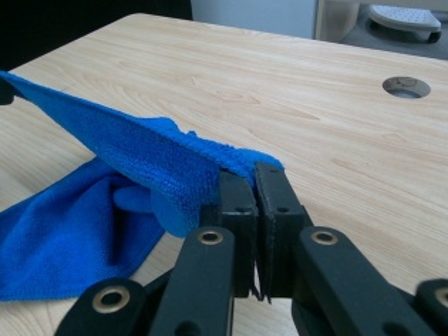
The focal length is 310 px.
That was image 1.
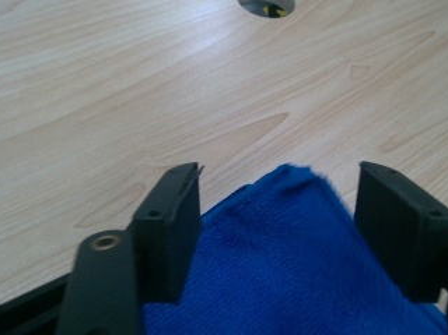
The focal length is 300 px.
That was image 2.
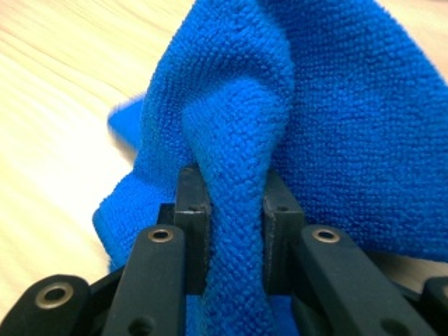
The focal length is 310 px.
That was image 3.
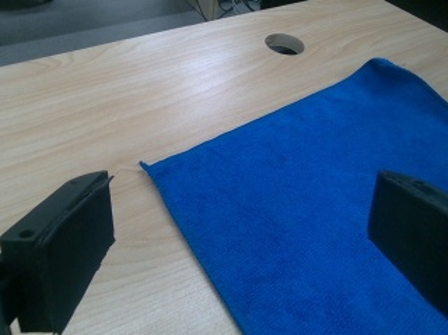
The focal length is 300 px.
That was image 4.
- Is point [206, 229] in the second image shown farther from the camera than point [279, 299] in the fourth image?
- No
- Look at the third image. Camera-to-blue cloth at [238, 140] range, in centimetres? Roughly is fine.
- Around 9 cm
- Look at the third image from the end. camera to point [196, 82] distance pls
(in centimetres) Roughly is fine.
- Around 20 cm
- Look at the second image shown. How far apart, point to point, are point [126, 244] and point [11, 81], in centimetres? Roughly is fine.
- Around 17 cm
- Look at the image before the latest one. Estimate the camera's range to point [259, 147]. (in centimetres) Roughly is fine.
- Around 9 cm
